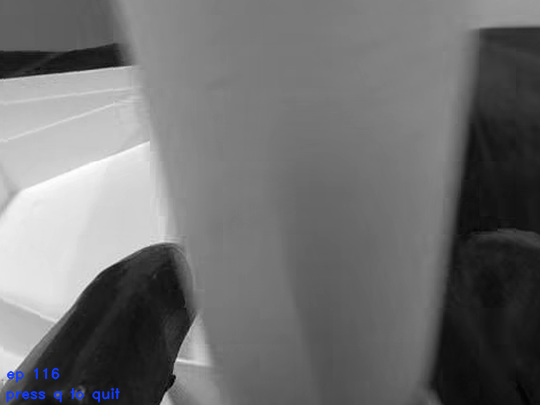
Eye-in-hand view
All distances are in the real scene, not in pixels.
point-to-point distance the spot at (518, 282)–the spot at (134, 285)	6 centimeters
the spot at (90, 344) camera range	6 centimeters
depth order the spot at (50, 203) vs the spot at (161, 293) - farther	the spot at (50, 203)
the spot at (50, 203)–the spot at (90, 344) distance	31 centimeters
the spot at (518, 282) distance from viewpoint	7 centimeters
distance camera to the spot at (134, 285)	7 centimeters
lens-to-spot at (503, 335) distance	8 centimeters
